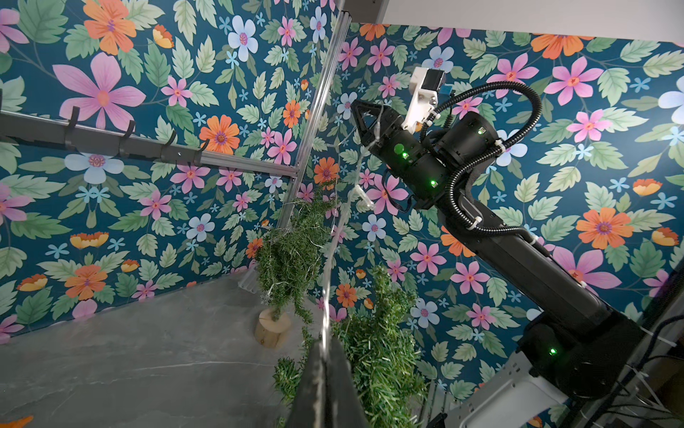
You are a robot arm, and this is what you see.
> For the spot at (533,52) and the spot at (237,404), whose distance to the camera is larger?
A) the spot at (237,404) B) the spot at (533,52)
B)
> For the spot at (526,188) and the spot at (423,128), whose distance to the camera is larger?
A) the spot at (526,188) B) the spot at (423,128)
A)
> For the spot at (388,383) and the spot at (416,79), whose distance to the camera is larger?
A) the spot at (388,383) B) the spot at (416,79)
B)
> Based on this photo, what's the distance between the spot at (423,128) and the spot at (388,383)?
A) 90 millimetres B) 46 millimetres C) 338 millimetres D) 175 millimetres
C)
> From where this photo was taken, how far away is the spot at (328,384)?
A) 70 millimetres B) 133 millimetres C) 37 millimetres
A)
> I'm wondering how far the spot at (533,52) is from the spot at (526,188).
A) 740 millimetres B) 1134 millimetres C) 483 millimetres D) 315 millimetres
D)
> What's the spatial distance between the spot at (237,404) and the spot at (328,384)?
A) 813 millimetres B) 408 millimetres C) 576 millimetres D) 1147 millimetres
C)
